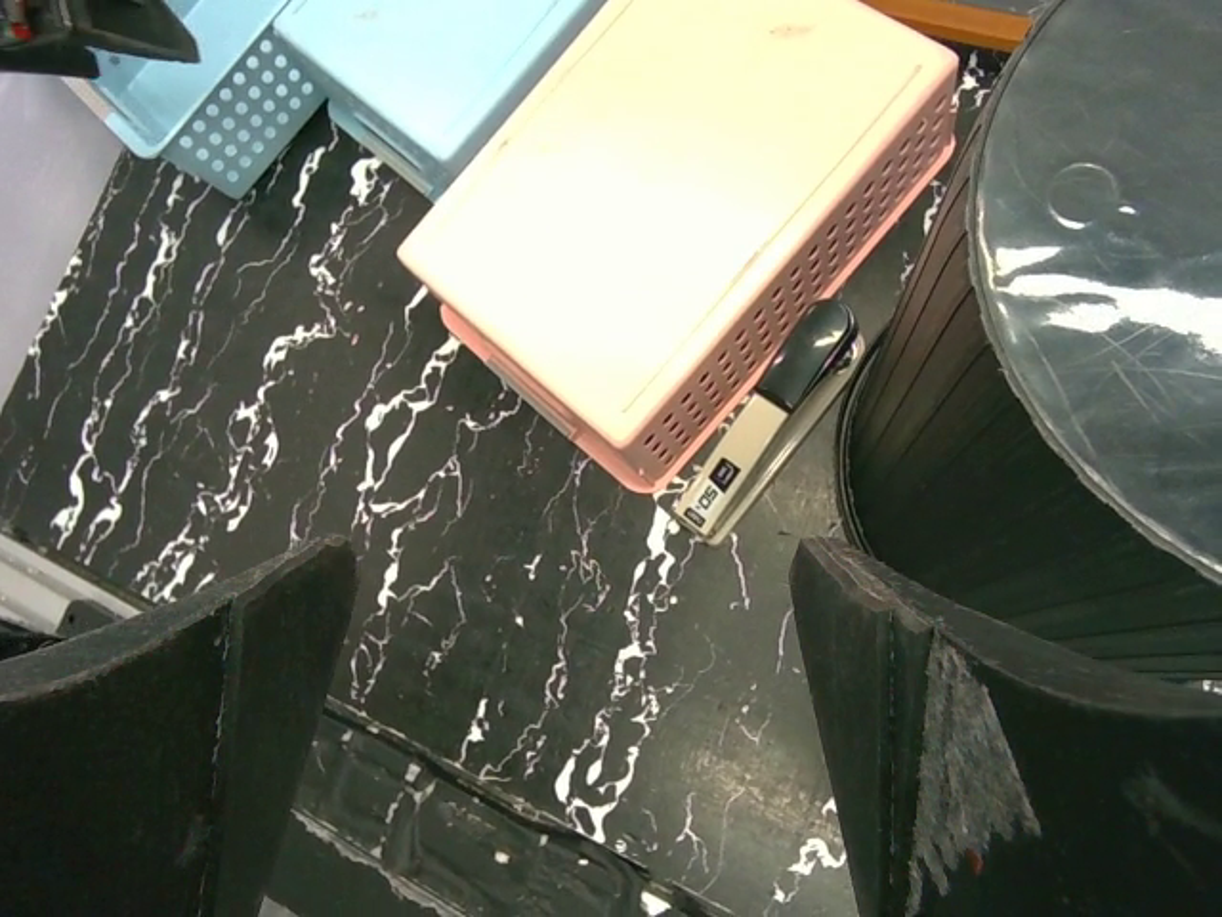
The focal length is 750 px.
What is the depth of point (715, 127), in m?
0.402
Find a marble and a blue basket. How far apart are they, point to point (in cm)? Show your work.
Marble: pixel (243, 386), depth: about 56.2 cm
Blue basket: pixel (226, 113), depth: about 53.4 cm
Gap in the image plane: about 19.4 cm
Depth gap = 56.2 - 53.4 = 2.8 cm
Total distance = sqrt(gap in the image plane^2 + depth gap^2) = sqrt(19.4^2 + 2.8^2) = 19.6 cm
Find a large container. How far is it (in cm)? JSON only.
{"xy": [1033, 444], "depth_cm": 16.3}
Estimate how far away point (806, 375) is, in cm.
39.6
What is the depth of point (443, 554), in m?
0.491
